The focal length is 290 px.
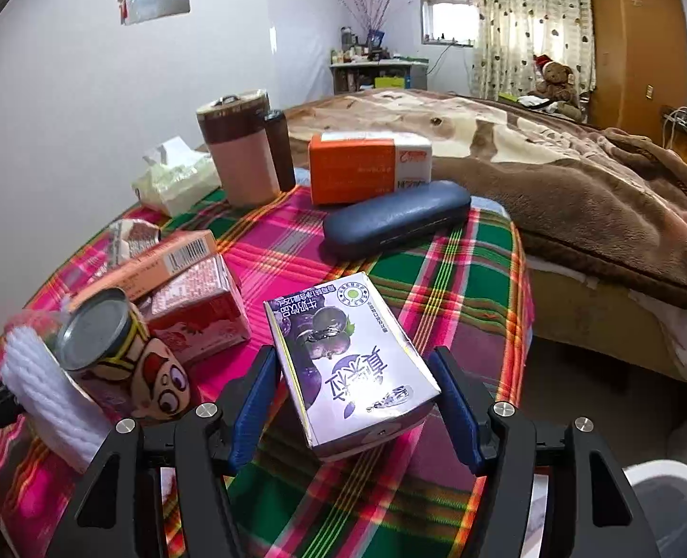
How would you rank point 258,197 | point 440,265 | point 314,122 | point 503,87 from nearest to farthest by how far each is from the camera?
point 440,265 < point 258,197 < point 314,122 < point 503,87

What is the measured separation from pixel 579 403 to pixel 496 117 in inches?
43.89

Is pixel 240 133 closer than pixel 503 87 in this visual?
Yes

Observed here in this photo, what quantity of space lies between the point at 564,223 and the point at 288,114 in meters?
0.90

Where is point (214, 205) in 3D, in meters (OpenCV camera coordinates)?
(-0.174, -0.099, 0.362)

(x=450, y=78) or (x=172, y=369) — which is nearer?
(x=172, y=369)

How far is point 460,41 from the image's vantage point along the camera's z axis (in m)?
1.70

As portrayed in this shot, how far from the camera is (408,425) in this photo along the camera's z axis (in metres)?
0.10

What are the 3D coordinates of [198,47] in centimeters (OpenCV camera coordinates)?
(-77.4, -121.8, 104.0)

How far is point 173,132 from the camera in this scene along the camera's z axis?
3.858 ft

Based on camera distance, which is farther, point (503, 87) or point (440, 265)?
point (503, 87)

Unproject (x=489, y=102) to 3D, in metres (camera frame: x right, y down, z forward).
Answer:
(0.825, -1.009, 1.302)

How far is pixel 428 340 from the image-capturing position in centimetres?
17.8

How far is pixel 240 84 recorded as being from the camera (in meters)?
1.40

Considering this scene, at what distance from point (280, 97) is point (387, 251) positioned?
6.379 ft

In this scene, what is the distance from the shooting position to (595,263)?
1.150ft

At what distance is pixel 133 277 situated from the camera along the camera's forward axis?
0.15 m

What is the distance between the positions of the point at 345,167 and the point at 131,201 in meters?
1.35

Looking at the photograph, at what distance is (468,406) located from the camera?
0.08 metres

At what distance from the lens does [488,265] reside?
0.734 ft

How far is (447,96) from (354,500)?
68.64 inches

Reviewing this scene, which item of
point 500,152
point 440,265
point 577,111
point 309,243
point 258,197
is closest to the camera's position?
point 440,265

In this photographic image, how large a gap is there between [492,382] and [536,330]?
0.41m
